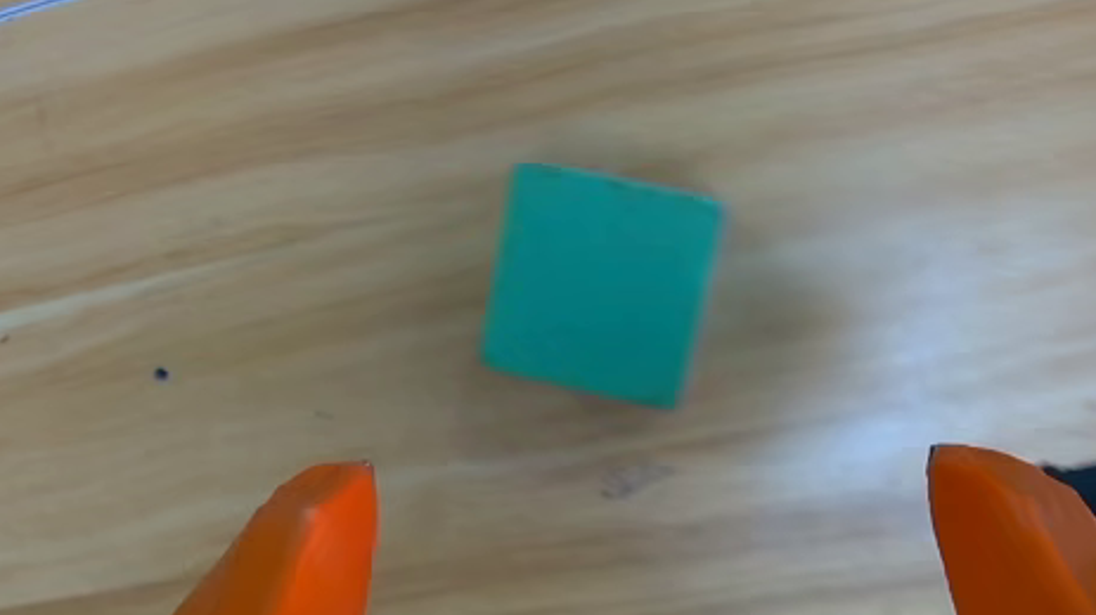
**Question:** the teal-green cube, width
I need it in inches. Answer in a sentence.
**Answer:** I'd put it at 1.6in.

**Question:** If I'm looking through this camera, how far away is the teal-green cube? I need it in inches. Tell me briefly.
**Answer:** Close to 6.9in.

